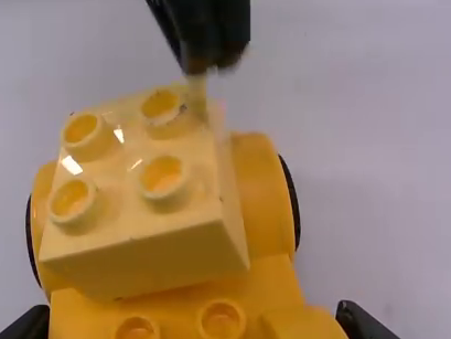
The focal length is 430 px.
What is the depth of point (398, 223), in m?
0.117
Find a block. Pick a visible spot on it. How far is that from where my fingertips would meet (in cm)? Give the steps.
Where the fingertips would meet: pixel (193, 328), depth ≈ 9.5 cm
Block: pixel (146, 220), depth ≈ 7.2 cm
Ahead = object depth − fingertip depth = 7.2 − 9.5 = -2.3 cm
Right of the fingertips ≈ -0.8 cm
Down from the fingertips ≈ -2.6 cm
Total distance = √(ahead² + right² + down²) = √((-2.3)² + (-0.8)² + (-2.6)²) = 3.6 cm
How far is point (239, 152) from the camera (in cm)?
9.7
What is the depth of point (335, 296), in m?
0.106
